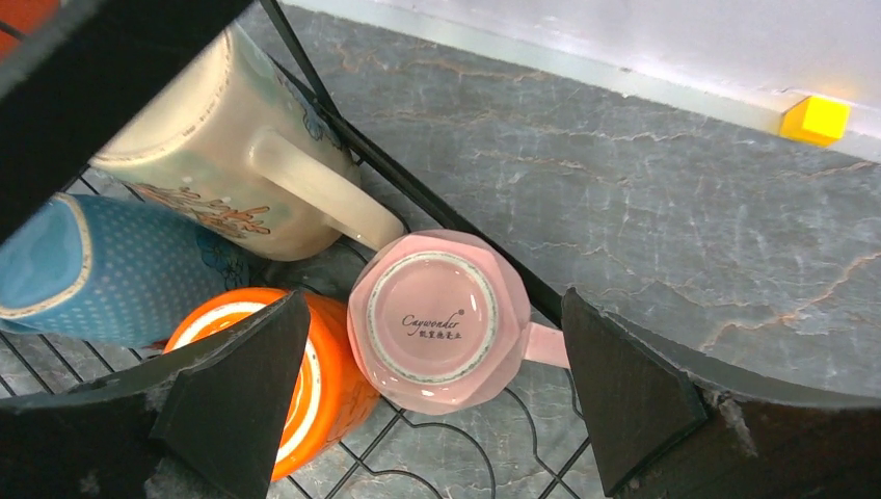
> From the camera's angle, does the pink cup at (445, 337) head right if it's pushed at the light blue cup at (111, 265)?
No.
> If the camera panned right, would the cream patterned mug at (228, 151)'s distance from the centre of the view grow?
Yes.
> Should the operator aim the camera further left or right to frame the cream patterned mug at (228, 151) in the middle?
Left.
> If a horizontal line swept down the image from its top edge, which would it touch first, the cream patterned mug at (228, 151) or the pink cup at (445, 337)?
The cream patterned mug.
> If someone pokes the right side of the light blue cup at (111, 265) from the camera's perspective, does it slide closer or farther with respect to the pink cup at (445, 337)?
Farther.
